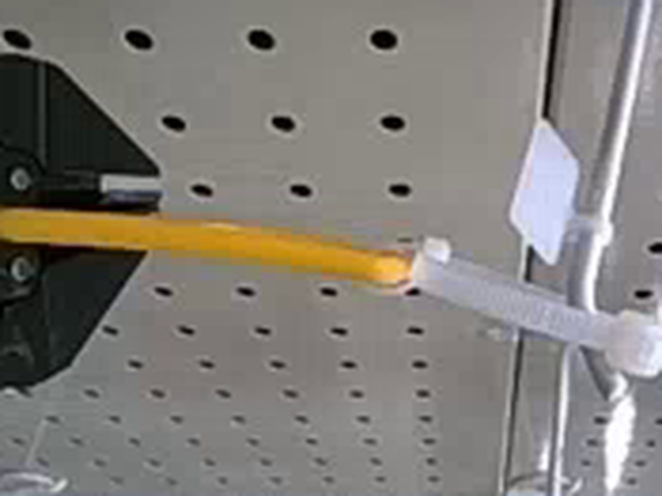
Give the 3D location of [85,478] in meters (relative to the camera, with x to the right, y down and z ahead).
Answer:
(-0.130, 0.125, 0.482)

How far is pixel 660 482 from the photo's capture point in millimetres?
438

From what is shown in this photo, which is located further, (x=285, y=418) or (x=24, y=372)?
(x=285, y=418)

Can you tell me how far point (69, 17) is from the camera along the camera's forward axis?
0.666 ft

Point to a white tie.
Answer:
[520, 297]

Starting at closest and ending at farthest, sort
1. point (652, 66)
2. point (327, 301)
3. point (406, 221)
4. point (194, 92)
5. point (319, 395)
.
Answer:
point (652, 66), point (194, 92), point (406, 221), point (327, 301), point (319, 395)

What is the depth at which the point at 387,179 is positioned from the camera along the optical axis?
240 millimetres

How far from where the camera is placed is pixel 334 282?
0.291m

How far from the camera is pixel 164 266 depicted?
0.292 metres

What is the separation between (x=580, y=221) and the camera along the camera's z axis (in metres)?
0.124

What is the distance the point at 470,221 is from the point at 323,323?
8.7cm

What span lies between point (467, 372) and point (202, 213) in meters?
0.140

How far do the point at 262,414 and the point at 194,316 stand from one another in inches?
3.61

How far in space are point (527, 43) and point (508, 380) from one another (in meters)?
0.190

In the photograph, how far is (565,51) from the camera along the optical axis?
191 mm

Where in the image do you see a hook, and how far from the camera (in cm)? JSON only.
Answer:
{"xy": [626, 88], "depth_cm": 13.7}

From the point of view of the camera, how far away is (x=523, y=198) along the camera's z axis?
0.115 metres

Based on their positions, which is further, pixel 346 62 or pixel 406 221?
pixel 406 221

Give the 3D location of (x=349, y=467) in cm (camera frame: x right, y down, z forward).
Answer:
(1.2, 11.7, 44.5)
